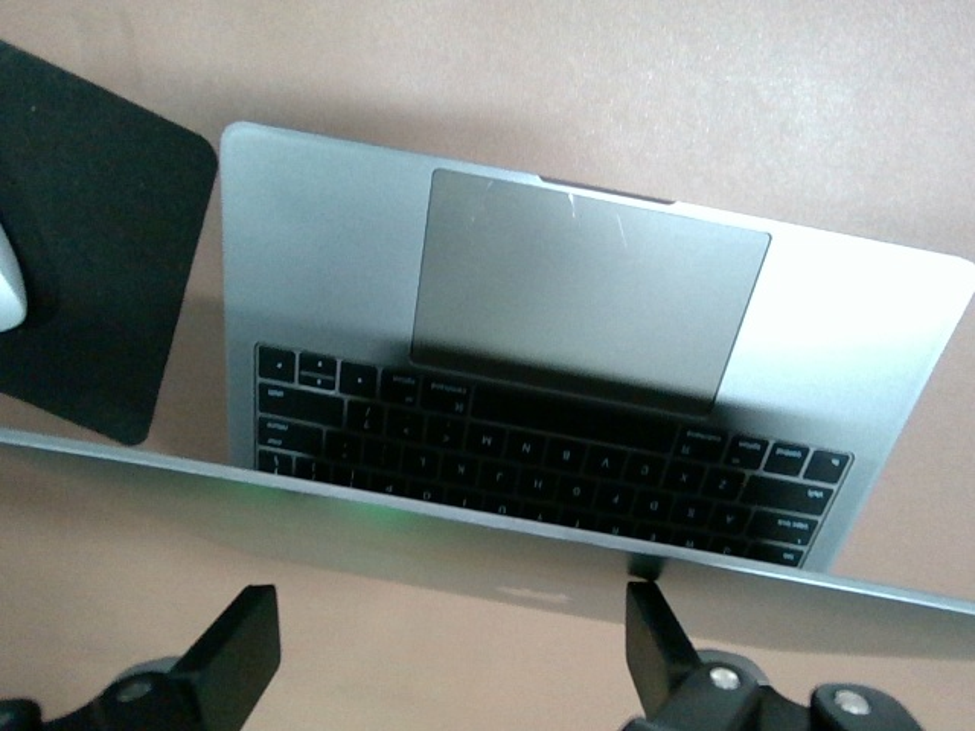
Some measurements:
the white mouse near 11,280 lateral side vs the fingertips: left
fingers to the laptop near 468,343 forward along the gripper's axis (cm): 9.8
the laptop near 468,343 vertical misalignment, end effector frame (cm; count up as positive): 6.6
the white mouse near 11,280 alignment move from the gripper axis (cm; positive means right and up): (-19.7, 9.3)
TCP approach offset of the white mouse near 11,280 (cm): 9.6
